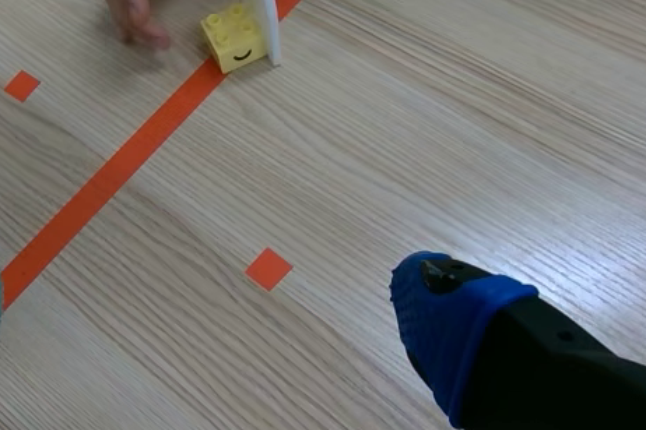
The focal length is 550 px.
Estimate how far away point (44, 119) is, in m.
0.367
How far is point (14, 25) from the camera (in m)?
0.397
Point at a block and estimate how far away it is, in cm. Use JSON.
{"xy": [234, 36], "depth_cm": 35.0}
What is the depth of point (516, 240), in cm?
30.9
